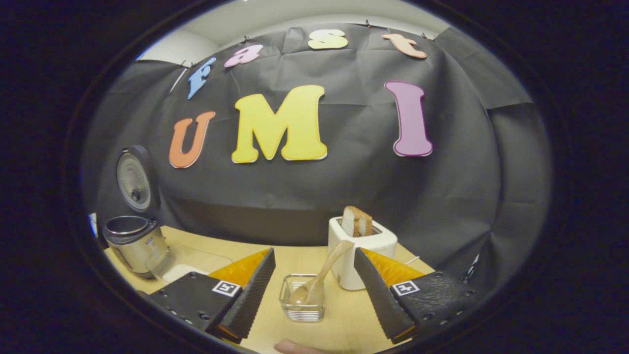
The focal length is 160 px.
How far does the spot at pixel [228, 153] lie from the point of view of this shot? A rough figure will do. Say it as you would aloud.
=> five hundred thirty-eight millimetres
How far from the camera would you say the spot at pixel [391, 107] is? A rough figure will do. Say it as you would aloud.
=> four hundred ten millimetres
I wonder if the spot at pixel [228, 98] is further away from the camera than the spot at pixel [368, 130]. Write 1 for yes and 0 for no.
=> 1
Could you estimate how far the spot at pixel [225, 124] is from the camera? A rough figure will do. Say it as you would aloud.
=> five hundred thirty-six millimetres
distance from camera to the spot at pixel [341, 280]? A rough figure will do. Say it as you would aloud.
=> three hundred ten millimetres
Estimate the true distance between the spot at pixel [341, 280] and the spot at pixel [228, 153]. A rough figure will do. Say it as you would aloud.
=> five hundred ninety-two millimetres
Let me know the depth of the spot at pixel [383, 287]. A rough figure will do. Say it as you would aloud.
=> seventy-two millimetres
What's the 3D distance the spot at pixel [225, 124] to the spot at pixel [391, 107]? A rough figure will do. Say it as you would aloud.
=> six hundred twenty millimetres
